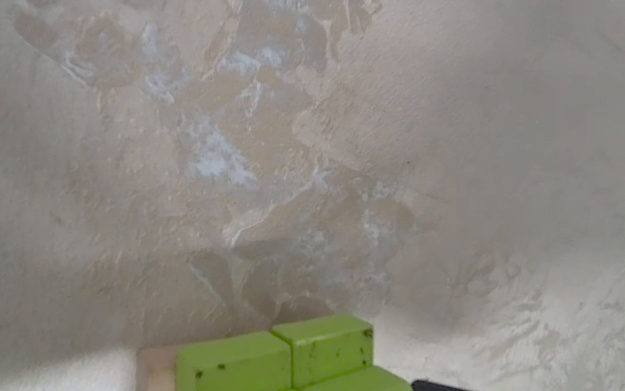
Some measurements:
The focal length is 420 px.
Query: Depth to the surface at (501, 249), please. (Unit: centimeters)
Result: About 22.1 centimeters
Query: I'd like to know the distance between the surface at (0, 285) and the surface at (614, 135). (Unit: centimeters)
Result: About 31.5 centimeters
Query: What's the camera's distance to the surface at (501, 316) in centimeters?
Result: About 22.3 centimeters
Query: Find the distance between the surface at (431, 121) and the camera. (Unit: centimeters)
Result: About 19.1 centimeters
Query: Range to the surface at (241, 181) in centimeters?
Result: About 14.0 centimeters
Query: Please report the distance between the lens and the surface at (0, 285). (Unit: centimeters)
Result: About 9.9 centimeters
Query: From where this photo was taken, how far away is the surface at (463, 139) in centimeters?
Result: About 20.3 centimeters
